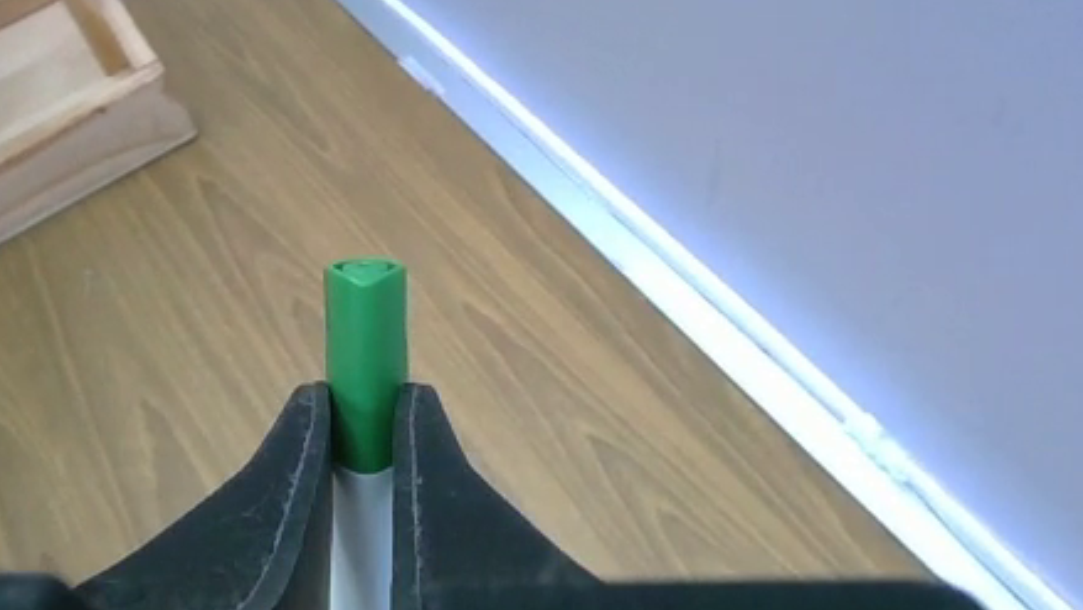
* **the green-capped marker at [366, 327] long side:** 3.0 cm
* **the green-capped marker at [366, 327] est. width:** 1.2 cm
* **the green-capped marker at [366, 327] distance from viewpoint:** 13.4 cm
